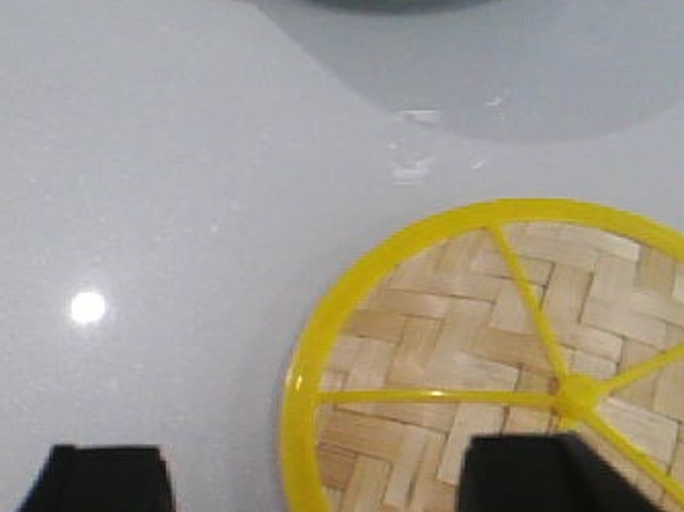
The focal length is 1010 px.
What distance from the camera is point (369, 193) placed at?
485 millimetres

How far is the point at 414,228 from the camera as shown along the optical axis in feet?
1.489

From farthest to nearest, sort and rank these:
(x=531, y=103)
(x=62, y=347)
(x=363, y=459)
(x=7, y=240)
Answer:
(x=531, y=103) > (x=7, y=240) > (x=62, y=347) > (x=363, y=459)

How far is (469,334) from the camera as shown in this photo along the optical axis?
0.411m

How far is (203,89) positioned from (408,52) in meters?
0.110

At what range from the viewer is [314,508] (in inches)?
15.05

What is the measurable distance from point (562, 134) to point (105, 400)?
256 mm

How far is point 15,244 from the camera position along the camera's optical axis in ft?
1.522

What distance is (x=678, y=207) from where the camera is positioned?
0.484 m

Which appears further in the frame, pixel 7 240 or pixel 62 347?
pixel 7 240

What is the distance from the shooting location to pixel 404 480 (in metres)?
0.380

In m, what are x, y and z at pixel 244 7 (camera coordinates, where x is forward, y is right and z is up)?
(0.550, -0.053, 0.137)

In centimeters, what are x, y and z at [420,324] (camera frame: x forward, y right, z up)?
(41.7, 3.2, -2.8)

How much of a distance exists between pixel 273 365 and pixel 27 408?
10.5 centimetres

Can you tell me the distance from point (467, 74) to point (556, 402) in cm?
20.4

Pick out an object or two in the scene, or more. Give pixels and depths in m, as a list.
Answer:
- woven lid [644, 316]: 0.418 m

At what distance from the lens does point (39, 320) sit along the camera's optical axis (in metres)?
0.442

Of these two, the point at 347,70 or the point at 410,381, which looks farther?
the point at 347,70
